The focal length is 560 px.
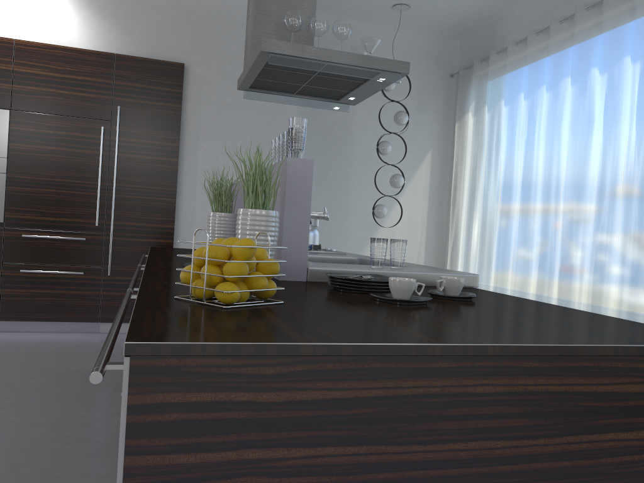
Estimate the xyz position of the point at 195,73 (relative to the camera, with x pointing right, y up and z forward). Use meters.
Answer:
(-1.18, 1.57, 5.20)

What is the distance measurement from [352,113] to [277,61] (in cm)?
349

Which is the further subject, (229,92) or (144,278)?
(229,92)

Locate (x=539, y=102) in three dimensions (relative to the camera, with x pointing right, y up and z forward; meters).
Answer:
(2.07, 1.31, 5.29)

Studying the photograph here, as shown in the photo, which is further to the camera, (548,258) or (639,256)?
(548,258)

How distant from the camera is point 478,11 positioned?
5.97m

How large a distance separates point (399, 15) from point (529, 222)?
273cm

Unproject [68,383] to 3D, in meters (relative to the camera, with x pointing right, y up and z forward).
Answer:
(-1.56, -0.88, 3.45)

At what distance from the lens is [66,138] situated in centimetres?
485

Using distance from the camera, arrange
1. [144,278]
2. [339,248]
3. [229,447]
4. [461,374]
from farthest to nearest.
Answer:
1. [339,248]
2. [144,278]
3. [461,374]
4. [229,447]

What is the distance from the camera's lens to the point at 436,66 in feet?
22.4

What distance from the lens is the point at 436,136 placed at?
6.88m

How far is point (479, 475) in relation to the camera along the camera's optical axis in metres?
1.03

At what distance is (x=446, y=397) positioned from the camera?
3.28ft

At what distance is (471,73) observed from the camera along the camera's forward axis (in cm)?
650

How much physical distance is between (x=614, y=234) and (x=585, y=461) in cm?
373

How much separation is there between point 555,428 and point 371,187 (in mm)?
5682

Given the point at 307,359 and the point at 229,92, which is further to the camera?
the point at 229,92

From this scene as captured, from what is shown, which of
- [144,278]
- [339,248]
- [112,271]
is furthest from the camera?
[339,248]

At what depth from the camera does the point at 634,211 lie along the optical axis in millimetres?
4126

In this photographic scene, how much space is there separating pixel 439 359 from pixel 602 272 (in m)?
3.97

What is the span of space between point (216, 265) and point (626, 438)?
3.10ft

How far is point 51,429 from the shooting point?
8.84 ft
